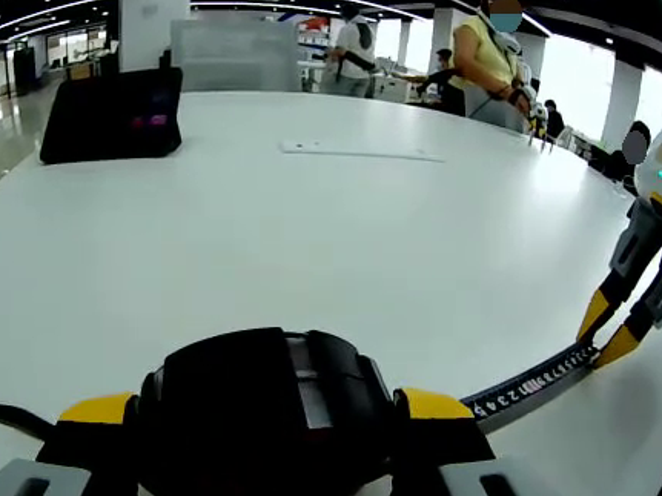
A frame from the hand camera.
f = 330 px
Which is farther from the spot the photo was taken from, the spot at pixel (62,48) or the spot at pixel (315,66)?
spot at pixel (62,48)

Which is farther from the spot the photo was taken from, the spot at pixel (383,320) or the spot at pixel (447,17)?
spot at pixel (447,17)

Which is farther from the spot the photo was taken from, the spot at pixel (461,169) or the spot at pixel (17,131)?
spot at pixel (17,131)

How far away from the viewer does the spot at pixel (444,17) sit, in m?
5.04

